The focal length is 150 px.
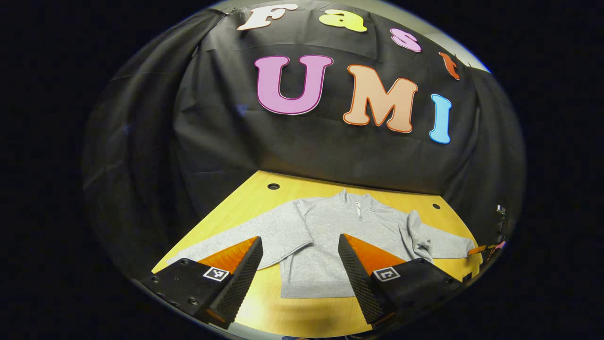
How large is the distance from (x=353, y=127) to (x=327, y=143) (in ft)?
0.42

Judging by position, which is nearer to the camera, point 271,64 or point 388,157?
point 271,64

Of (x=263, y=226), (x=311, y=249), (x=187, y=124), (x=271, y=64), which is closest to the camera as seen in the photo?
(x=311, y=249)

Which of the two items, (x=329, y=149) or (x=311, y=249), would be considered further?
(x=329, y=149)

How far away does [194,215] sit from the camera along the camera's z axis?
2.342 feet

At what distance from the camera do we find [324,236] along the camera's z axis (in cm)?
36.9

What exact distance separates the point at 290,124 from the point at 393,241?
1.925 ft

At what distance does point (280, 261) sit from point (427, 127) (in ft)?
2.56

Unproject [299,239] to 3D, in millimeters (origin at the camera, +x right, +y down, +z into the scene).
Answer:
(-6, 183, 334)

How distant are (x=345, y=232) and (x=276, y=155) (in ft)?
1.47

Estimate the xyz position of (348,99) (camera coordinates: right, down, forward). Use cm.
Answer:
(17.5, -31.3, 48.9)

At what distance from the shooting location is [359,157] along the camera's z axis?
59.2 cm

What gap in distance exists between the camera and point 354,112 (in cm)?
51.0

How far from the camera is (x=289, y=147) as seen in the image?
0.62 m

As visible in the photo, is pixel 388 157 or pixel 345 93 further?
pixel 388 157

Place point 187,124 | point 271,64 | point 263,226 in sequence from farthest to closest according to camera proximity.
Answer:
1. point 187,124
2. point 271,64
3. point 263,226

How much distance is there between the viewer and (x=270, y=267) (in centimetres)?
26.4

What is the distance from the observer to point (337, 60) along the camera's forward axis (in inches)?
16.29

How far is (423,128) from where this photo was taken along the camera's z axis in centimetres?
48.0

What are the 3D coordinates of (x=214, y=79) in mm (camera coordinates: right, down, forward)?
(-393, -476, 466)

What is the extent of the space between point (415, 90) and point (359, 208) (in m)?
0.61

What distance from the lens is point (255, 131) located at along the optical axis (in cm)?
60.3

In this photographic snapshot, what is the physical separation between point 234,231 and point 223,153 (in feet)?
1.46
